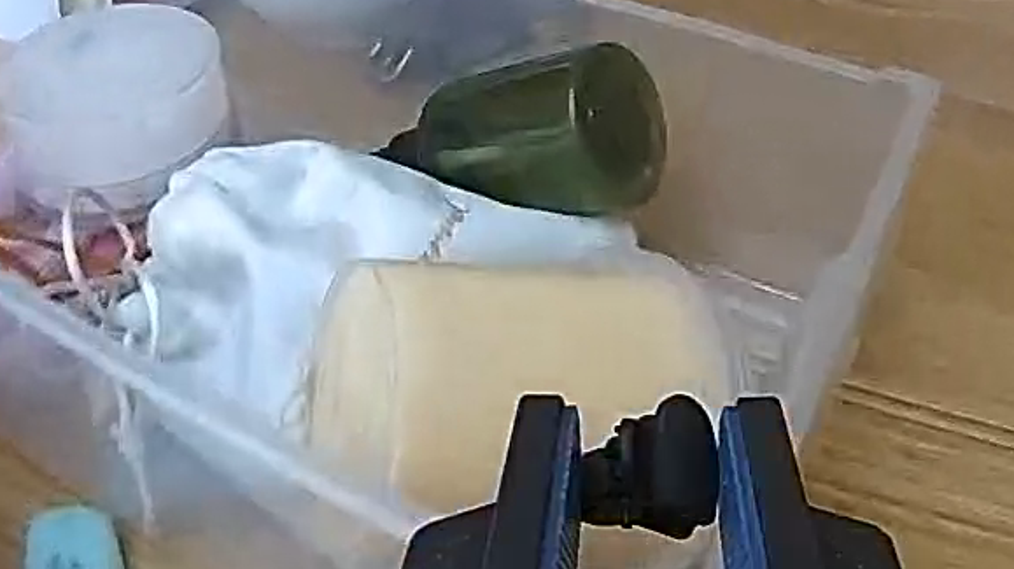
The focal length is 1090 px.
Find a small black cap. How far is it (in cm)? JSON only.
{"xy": [650, 468], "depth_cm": 12.2}
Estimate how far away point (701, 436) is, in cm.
12.4
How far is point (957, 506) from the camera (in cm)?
24.7
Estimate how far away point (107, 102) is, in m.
0.24
